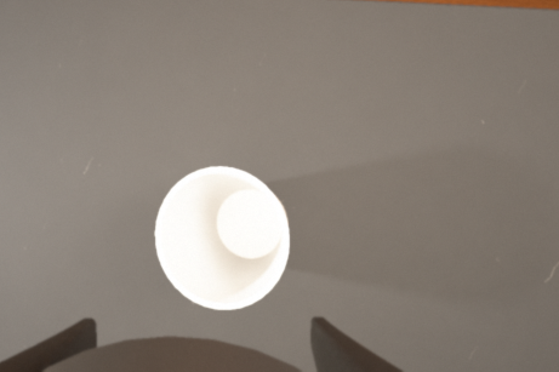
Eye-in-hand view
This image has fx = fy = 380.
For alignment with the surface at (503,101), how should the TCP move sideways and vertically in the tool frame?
right: 0.197 metres / up: 0.078 metres
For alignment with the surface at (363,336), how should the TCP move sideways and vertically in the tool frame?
right: 0.106 metres / down: 0.093 metres
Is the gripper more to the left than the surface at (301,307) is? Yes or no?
yes
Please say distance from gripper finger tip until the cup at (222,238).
approx. 0.186 metres
